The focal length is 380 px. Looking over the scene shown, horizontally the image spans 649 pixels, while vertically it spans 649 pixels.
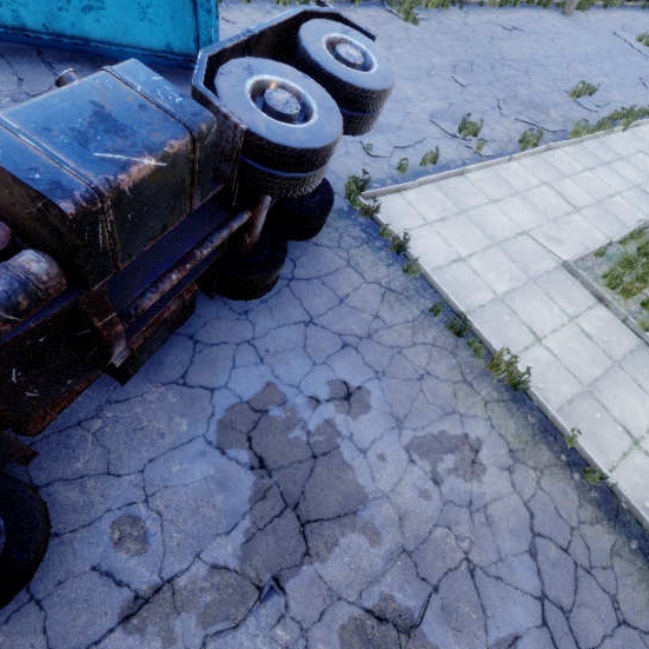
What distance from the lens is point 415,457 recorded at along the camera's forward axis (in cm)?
481

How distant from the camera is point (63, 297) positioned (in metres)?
2.75

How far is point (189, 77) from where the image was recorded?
345 inches

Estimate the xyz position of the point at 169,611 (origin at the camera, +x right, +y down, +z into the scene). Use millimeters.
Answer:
(-1464, 2712, 3454)

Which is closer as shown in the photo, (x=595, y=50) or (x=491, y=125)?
(x=491, y=125)

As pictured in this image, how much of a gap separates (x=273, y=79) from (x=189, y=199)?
1610mm

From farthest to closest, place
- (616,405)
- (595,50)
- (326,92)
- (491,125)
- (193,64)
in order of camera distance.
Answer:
(595,50) > (491,125) > (193,64) > (616,405) > (326,92)

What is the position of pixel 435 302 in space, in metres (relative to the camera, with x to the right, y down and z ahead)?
(1.88, -0.37, 6.41)

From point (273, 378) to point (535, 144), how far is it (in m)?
9.82

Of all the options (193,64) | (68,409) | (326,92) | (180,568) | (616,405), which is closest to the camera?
(180,568)

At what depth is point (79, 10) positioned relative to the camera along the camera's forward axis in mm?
7024

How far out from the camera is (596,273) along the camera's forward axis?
776 centimetres

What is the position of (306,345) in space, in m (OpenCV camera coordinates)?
(-0.25, 0.32, 5.43)

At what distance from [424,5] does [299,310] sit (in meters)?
15.5

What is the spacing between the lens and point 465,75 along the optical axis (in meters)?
12.0

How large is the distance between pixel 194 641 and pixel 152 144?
13.8ft

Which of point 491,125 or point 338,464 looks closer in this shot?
point 338,464

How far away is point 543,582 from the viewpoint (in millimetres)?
4281

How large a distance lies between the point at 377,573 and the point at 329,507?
828 millimetres

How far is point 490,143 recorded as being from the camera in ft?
32.6

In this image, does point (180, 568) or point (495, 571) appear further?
point (495, 571)

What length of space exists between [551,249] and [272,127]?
675 cm

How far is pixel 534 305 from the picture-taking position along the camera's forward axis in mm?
6857
